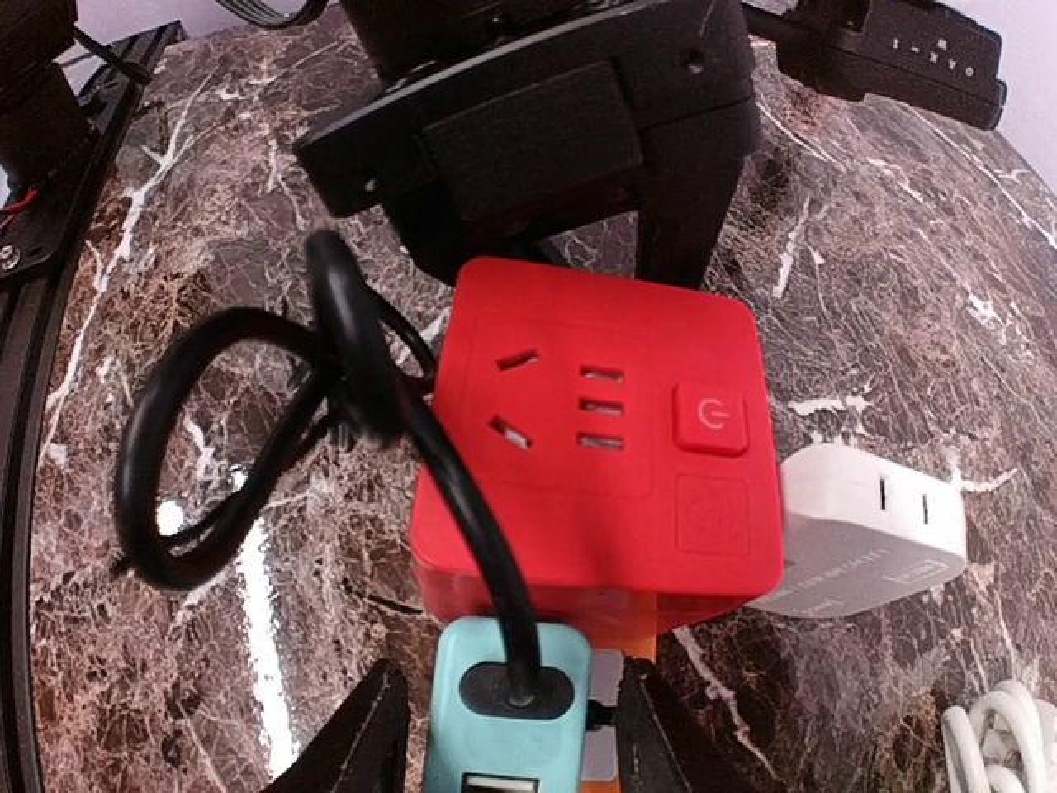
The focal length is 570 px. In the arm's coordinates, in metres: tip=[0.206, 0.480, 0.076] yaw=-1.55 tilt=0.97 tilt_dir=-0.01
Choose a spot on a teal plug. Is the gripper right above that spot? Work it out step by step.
Teal plug: pixel (489, 744)
Going straight down, the gripper lands at: (515, 685)
Gap right in the picture ≈ -0.005 m
Gap up in the picture ≈ -0.010 m
Picture right, in the arm's axes = (cos(yaw), sin(yaw)) = (cos(-1.55), sin(-1.55)) = (0.021, -1.000)
Picture up, in the arm's axes = (-sin(yaw), cos(yaw)) = (1.000, 0.021)
Move = gap right × picture right + gap up × picture up = -0.005 × (0.021, -1.000) + (-0.010) × (1.000, 0.021) = (-0.010, 0.005) m
Goal = tip + move = (0.206, 0.480) + (-0.010, 0.005) = (0.196, 0.485) m
Length of the move = √((-0.010)² + 0.005²) = 0.011 m
Lined up (within 0.02 m)? 0.011 < 0.02, so yes
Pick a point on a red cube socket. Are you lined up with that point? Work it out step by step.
Red cube socket: pixel (600, 400)
Going straight down, the gripper lands at: (515, 685)
Gap right in the picture ≈ 0.012 m
Gap up in the picture ≈ 0.042 m
Picture right, in the arm's axes = (cos(yaw), sin(yaw)) = (cos(-1.55), sin(-1.55)) = (0.021, -1.000)
Picture up, in the arm's axes = (-sin(yaw), cos(yaw)) = (1.000, 0.021)
Move = gap right × picture right + gap up × picture up = 0.012 × (0.021, -1.000) + 0.042 × (1.000, 0.021) = (0.042, -0.011) m
Goal = tip + move = (0.206, 0.480) + (0.042, -0.011) = (0.248, 0.469) m
Length of the move = √(0.042² + (-0.011)²) = 0.043 m
Lined up (within 0.02 m)? 0.043 ≥ 0.02, so no
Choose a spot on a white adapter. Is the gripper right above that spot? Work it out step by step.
White adapter: pixel (876, 529)
Going straight down, the gripper lands at: (515, 685)
Gap right in the picture ≈ 0.065 m
Gap up in the picture ≈ 0.021 m
Picture right, in the arm's axes = (cos(yaw), sin(yaw)) = (cos(-1.55), sin(-1.55)) = (0.021, -1.000)
Picture up, in the arm's axes = (-sin(yaw), cos(yaw)) = (1.000, 0.021)
Move = gap right × picture right + gap up × picture up = 0.065 × (0.021, -1.000) + 0.021 × (1.000, 0.021) = (0.022, -0.065) m
Goal = tip + move = (0.206, 0.480) + (0.022, -0.065) = (0.228, 0.415) m
Length of the move = √(0.022² + (-0.065)²) = 0.069 m
Lined up (within 0.02 m)? 0.069 ≥ 0.02, so no
